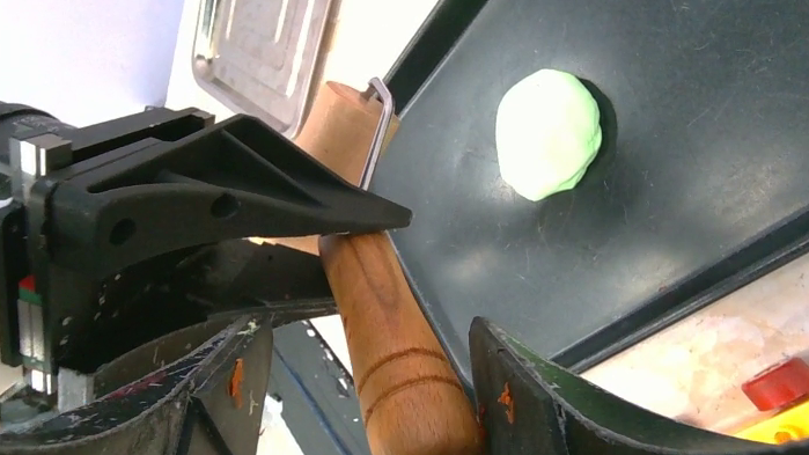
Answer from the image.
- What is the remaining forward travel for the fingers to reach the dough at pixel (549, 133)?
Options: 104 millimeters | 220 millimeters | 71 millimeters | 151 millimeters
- 151 millimeters
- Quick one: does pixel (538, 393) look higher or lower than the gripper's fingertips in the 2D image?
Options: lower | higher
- lower
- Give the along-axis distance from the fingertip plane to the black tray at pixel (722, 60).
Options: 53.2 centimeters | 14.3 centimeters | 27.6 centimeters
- 14.3 centimeters
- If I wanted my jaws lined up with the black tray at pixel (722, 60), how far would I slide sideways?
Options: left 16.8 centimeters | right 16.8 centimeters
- right 16.8 centimeters
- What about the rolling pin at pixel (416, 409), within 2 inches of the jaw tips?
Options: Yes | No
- Yes
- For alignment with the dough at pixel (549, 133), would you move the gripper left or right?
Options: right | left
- right
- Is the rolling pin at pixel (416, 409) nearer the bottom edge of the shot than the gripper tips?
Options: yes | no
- yes
